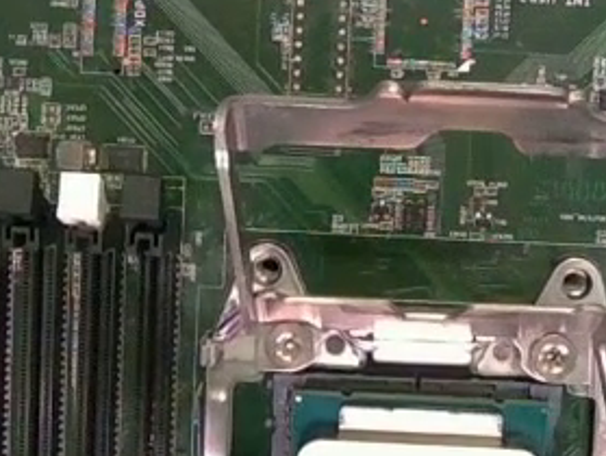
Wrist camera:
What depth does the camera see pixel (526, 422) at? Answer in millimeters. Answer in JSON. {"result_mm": 153}
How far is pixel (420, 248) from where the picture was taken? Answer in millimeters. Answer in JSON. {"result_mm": 158}
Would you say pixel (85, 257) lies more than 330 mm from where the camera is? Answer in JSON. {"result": false}
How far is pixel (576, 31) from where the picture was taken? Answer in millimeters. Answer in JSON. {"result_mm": 153}
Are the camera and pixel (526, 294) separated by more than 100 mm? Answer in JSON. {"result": true}
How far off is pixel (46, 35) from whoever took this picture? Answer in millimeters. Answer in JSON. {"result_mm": 157}
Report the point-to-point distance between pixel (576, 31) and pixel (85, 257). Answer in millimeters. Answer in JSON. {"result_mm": 98}
